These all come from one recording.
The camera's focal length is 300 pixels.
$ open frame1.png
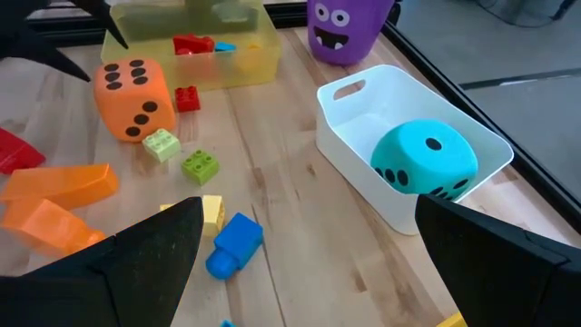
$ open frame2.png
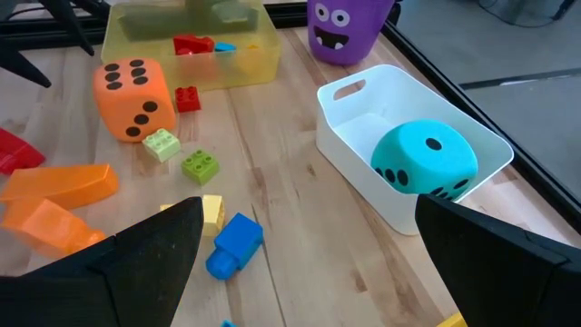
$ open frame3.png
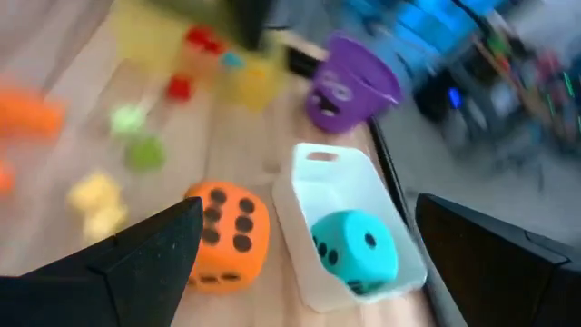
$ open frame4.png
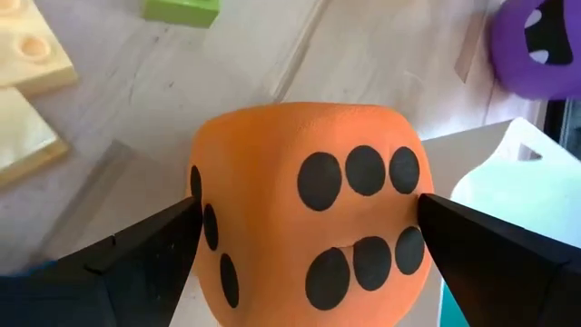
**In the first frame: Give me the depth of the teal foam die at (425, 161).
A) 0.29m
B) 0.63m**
A

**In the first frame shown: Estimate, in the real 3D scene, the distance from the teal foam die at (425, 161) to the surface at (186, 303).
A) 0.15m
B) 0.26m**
B

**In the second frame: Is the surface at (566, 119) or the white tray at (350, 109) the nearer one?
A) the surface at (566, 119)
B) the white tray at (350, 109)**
B

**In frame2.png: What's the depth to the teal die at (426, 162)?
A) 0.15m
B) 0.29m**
B

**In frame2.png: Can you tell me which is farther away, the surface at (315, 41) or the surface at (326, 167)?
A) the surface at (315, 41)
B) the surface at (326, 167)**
A

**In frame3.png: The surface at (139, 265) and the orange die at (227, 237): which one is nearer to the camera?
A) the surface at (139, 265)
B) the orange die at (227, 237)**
A

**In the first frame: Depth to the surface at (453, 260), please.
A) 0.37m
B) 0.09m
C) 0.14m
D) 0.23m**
B

